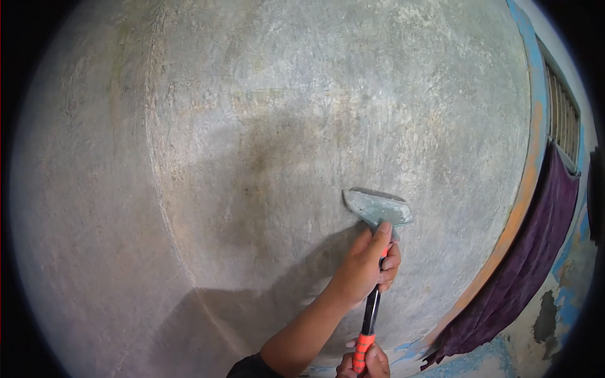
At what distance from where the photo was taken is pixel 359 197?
25.6 centimetres

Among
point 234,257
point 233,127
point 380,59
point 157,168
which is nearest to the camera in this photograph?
point 380,59

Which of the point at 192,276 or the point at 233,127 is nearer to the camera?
the point at 233,127

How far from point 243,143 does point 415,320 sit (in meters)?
0.62

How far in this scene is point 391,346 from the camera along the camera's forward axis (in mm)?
501

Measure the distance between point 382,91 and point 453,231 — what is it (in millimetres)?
281

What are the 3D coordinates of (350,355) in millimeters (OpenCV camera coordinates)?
(68, 252, 224)

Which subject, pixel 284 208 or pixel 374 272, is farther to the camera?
pixel 284 208

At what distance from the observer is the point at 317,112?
8.83 inches

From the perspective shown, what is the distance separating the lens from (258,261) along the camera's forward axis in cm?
33.3

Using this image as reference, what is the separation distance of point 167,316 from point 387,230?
1.503ft

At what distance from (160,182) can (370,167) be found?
1.151 feet

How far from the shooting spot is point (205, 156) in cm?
25.6

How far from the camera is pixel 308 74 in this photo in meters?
0.20

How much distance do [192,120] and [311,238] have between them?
0.26 m

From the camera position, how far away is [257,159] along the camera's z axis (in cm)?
25.5

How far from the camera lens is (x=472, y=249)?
30.2cm

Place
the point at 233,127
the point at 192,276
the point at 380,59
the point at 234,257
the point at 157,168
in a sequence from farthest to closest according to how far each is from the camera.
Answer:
the point at 192,276 > the point at 234,257 > the point at 157,168 > the point at 233,127 > the point at 380,59

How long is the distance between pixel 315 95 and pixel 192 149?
0.20 meters

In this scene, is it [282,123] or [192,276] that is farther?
[192,276]

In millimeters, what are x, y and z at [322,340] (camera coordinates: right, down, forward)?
(24, 231, 246)

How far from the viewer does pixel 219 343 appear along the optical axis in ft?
1.61

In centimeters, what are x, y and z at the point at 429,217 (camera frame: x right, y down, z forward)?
(20.6, 3.6, 27.7)
